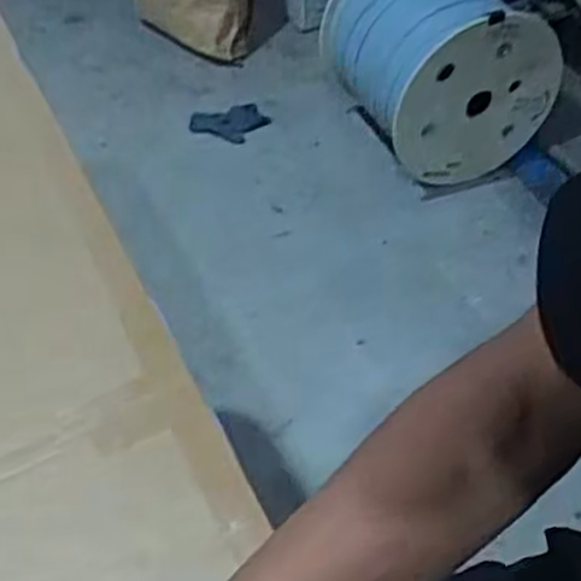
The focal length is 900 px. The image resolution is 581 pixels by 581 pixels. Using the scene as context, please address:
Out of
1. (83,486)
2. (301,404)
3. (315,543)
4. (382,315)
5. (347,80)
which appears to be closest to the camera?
(315,543)

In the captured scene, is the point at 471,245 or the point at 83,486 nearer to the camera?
the point at 83,486

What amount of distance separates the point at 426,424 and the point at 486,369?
0.130 feet

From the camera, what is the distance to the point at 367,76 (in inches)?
66.27

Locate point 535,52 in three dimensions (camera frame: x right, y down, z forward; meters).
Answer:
(0.441, -0.427, 1.635)

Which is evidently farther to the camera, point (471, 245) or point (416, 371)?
point (471, 245)

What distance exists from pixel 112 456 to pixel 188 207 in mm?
1176

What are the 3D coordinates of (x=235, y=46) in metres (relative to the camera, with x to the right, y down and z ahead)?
(-0.125, -0.557, 2.087)

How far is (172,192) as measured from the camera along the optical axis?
171.1 centimetres

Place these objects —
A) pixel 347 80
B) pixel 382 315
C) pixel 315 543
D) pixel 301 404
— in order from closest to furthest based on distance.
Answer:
pixel 315 543
pixel 301 404
pixel 382 315
pixel 347 80

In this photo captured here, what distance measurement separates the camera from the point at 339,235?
1.678 meters

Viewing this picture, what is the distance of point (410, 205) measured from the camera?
5.683ft

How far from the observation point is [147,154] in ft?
5.785

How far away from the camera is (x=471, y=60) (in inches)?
62.12

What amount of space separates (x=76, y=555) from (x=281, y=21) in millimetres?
1763

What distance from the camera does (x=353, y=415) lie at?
139.6 cm

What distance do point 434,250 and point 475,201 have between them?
153 millimetres

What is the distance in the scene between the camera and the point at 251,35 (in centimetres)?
205.9

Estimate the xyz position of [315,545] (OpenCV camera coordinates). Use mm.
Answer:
(12, 119, 414)

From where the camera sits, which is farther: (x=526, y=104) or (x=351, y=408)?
(x=526, y=104)

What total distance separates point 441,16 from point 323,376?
663 mm

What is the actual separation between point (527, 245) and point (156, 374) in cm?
121.2

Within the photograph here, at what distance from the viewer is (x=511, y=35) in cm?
158.7
